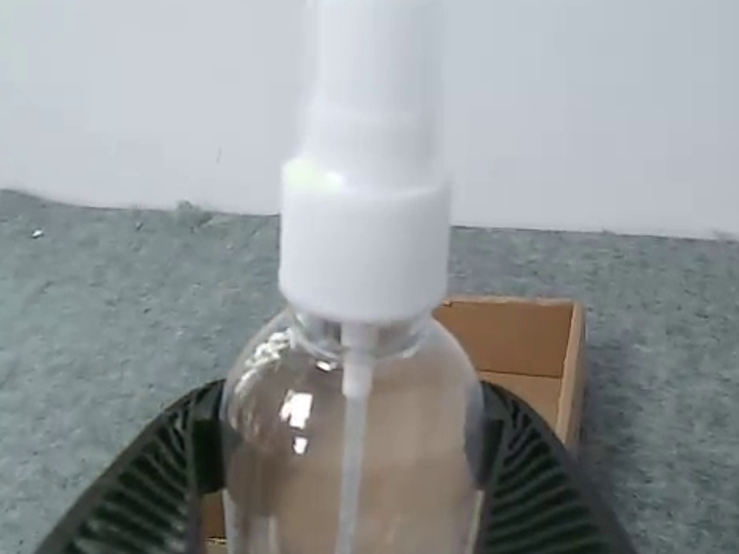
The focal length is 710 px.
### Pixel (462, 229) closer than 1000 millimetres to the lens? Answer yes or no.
yes

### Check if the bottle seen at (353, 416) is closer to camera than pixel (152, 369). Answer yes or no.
yes

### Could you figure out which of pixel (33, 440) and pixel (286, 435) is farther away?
pixel (33, 440)

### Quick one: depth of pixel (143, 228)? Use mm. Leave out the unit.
604

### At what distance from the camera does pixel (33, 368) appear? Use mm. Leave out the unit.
475

